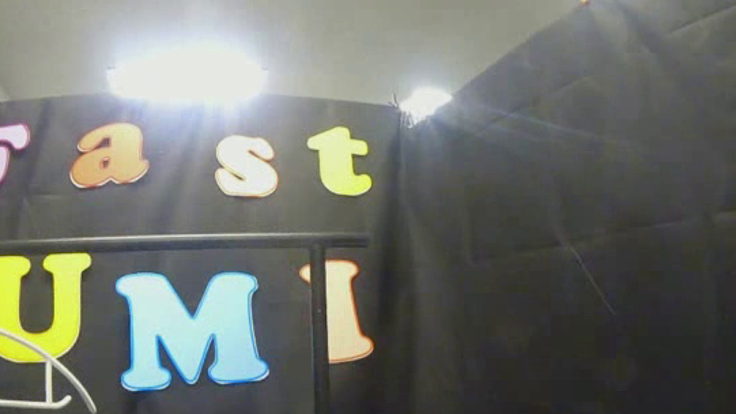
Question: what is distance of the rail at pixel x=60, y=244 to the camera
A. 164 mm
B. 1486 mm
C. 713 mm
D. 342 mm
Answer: D

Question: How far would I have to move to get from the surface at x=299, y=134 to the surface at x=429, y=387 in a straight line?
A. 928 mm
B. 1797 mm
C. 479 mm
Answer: A

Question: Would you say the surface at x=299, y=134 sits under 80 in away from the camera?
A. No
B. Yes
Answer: B

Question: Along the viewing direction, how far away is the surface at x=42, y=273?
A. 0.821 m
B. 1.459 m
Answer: A

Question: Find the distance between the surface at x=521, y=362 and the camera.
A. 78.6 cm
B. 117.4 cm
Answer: A

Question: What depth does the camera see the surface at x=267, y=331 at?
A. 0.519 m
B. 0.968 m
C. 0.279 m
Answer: B

